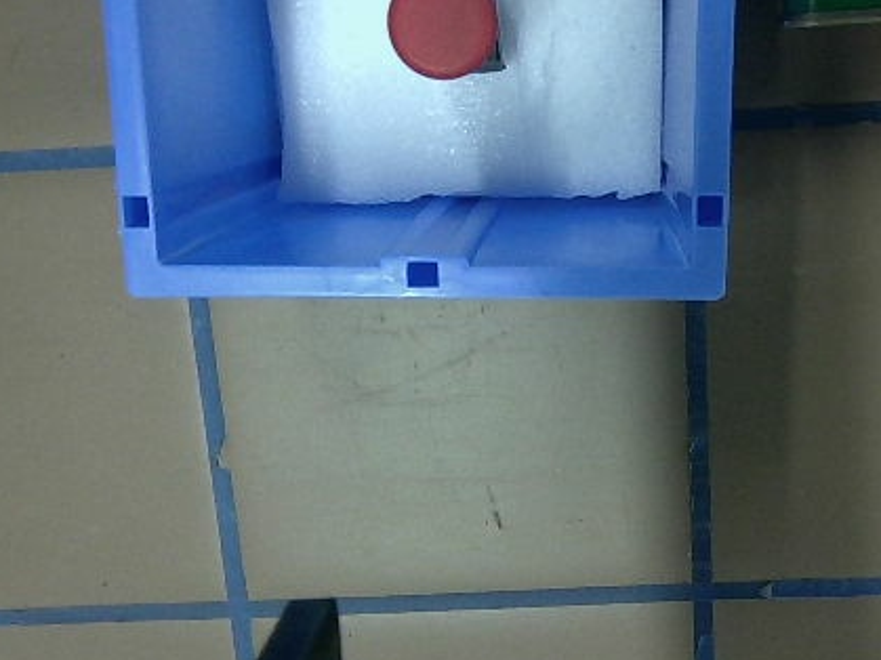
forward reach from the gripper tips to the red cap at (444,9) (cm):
18.9
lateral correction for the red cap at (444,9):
left
